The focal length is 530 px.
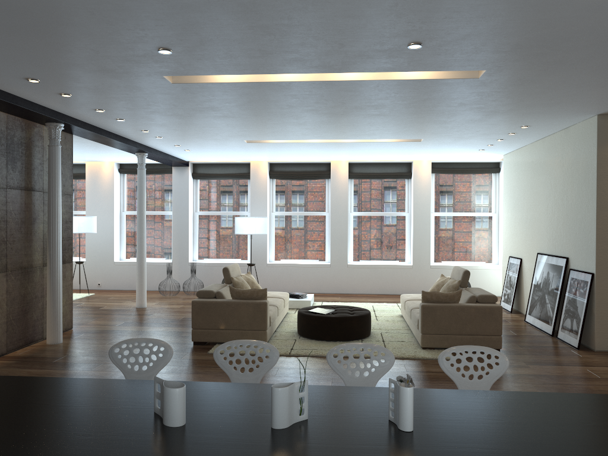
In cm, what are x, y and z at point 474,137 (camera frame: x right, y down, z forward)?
(275, -146, 847)

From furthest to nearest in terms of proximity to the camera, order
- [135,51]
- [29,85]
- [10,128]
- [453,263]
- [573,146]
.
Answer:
[453,263], [573,146], [10,128], [29,85], [135,51]

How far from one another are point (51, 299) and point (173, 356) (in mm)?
1938

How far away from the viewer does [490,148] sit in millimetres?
9736

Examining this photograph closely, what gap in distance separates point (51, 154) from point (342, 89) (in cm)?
399

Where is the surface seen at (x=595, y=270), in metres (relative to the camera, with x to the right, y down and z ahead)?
(3.70, 0.54, 6.67)

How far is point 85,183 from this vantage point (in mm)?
12782

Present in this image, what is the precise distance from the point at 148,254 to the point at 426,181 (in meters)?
6.73

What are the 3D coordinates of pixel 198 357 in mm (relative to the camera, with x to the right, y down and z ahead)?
(-1257, 1540, 6279)

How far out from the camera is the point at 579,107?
6268mm

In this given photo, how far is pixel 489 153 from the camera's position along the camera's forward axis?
34.1ft

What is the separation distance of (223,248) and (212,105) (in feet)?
21.6

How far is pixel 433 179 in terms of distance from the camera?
12.1 meters

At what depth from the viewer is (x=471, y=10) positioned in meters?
3.43

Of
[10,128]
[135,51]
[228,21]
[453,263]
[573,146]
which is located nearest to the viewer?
[228,21]

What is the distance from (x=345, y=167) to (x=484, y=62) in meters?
7.39

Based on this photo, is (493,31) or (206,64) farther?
(206,64)

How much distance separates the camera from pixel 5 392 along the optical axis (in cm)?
271

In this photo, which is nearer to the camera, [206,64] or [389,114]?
[206,64]

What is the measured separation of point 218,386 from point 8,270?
4.74 m

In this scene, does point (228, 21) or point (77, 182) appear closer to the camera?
point (228, 21)

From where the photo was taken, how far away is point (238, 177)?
12317 millimetres

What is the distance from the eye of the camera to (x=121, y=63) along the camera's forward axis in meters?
4.60
